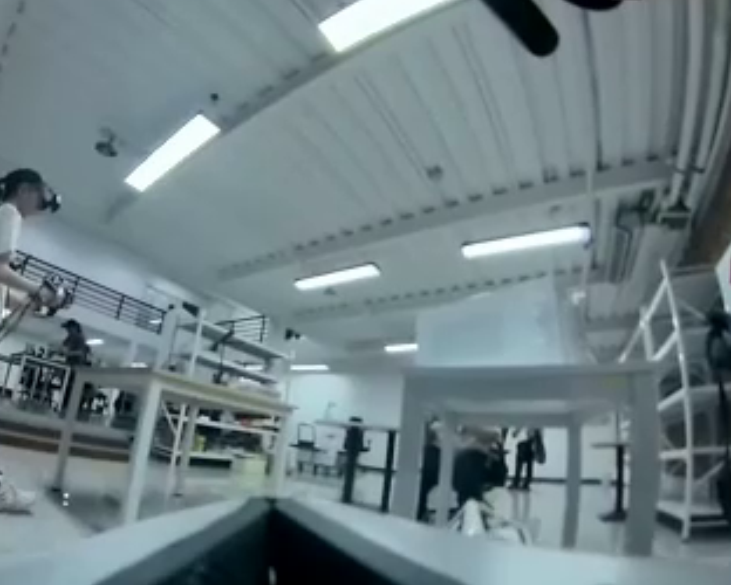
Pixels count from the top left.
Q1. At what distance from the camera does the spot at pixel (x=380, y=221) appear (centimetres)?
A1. 365.7 centimetres.

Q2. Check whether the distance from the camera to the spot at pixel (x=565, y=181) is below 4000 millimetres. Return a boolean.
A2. True

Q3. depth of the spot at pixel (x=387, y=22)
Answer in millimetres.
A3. Roughly 1588 millimetres from the viewpoint.

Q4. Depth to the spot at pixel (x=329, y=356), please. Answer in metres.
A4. It's 4.824 metres away.

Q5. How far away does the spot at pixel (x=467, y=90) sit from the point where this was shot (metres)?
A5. It's 2.313 metres away.

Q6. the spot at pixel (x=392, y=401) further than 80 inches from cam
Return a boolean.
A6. True

